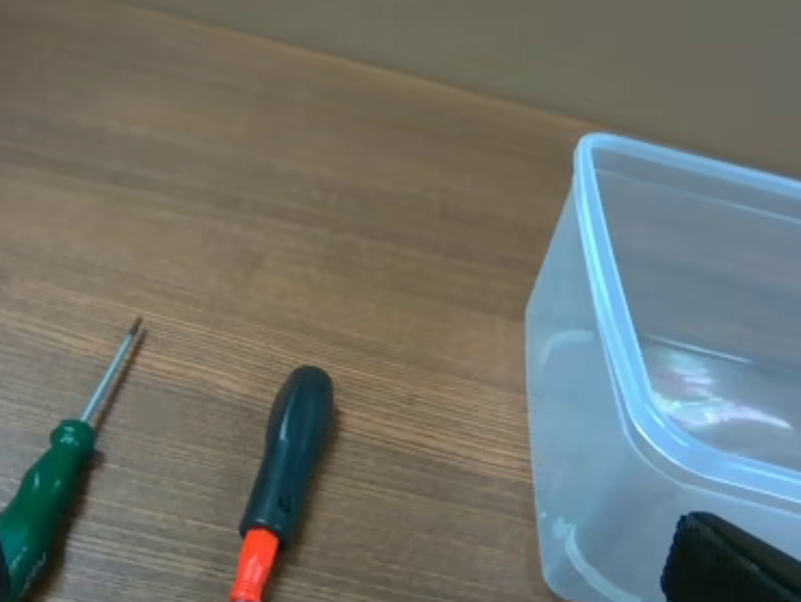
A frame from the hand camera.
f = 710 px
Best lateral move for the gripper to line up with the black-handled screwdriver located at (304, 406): left.
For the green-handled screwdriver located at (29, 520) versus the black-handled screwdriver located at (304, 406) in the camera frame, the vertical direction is down.
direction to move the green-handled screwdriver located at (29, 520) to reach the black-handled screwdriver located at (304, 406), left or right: right
